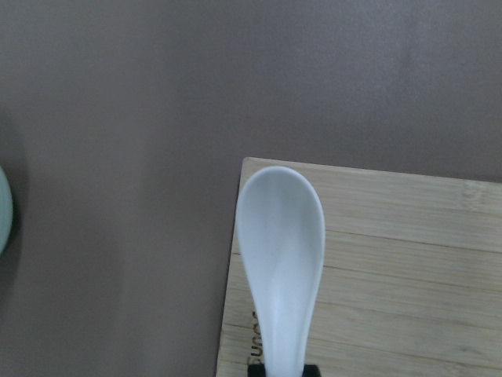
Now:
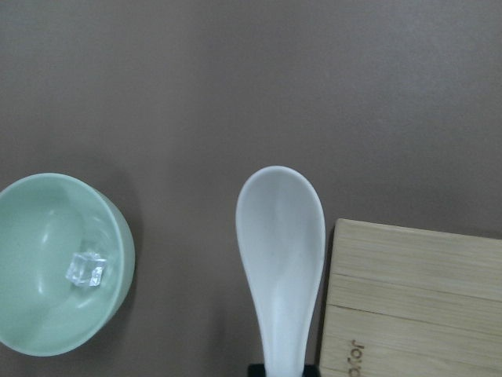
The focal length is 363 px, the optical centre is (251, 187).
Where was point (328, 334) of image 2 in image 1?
[231, 287]
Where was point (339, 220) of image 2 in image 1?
[246, 158]
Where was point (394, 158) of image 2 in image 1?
[310, 90]
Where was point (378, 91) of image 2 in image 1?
[293, 15]
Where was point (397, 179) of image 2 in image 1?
[313, 113]
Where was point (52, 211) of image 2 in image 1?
out of view
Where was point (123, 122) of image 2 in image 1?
[4, 54]
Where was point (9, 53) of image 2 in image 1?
out of view
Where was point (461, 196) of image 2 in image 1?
[381, 131]
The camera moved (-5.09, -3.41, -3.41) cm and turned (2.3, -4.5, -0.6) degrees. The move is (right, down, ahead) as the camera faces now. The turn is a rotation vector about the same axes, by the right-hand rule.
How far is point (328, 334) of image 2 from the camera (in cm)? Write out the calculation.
Same point in image 1: (231, 287)
Lens distortion: small
Without the rotation = (231, 287) rotated by (-2.3, 4.5, 0.6) degrees = (258, 303)
Parallax in x = 258 - 328 = -70 px
Pixels from centre = 258 - 251 = 7 px
Depth = (focal length · move right - pixels from centre · move ahead) / parallax = (363 · (-5.09) - 7 · (-3.41)) / (-70) = (-1847.67 - (-23.87)) / (-70) = -1823.8 / (-70) = 26.1 cm
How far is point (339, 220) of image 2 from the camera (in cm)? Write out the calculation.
Same point in image 1: (246, 158)
Lens distortion: small
Without the rotation = (246, 158) rotated by (-2.3, 4.5, 0.6) degrees = (275, 173)
Parallax in x = 275 - 339 = -64 px
Pixels from centre = 275 - 251 = 24 px
Depth = (focal length · move right - pixels from centre · move ahead) / parallax = (363 · (-5.09) - 24 · (-3.41)) / (-64) = (-1847.67 - (-81.84)) / (-64) = -1765.83 / (-64) = 27.6 cm
